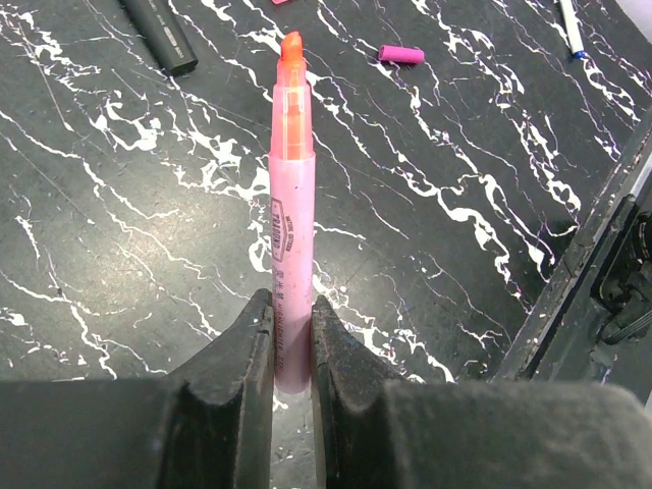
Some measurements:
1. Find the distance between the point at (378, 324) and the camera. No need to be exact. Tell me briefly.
About 33 cm from the camera.
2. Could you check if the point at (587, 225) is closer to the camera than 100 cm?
Yes
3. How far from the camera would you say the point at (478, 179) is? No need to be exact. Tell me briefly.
Maybe 40 cm.
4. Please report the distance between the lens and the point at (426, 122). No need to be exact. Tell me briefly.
Somewhere near 39 cm.
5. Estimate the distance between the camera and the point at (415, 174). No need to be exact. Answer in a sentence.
It's about 37 cm away.
